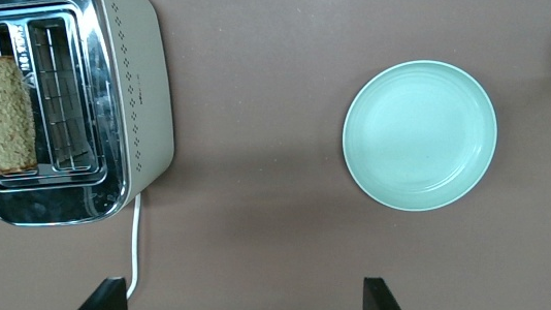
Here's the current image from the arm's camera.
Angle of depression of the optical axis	77 deg
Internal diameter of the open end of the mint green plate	0.19 m
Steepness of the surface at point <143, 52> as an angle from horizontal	90 deg
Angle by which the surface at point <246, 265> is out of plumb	90 deg
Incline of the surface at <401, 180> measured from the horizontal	7 deg
